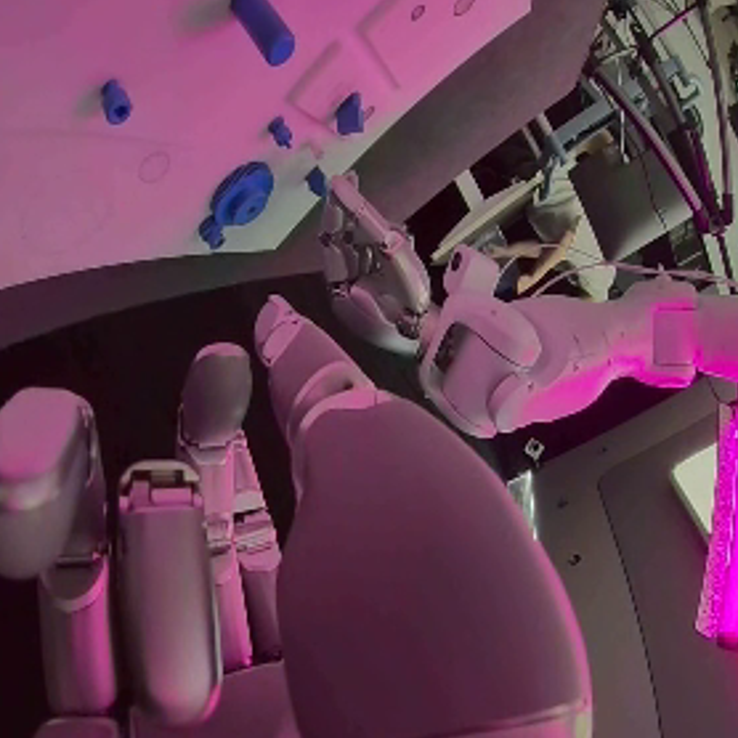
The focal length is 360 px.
For my depth test, please say which of the spot at pixel (306, 147) and the spot at pixel (598, 176) is the farther object. Answer in a sentence.
The spot at pixel (598, 176) is deeper.
camera to the spot at pixel (160, 187) distance pls
(Unit: mm) Tell me briefly.
About 217 mm from the camera.
Can you tell if the spot at pixel (330, 134) is closer to the camera than the spot at pixel (572, 463)?
yes
whether the spot at pixel (603, 699) is farther from the viewer than the spot at pixel (341, 152)
yes
What is the direct line distance between the spot at pixel (572, 463) and the spot at pixel (330, 134) (mm)? Tell me briefly.
Somewhere around 2812 mm.
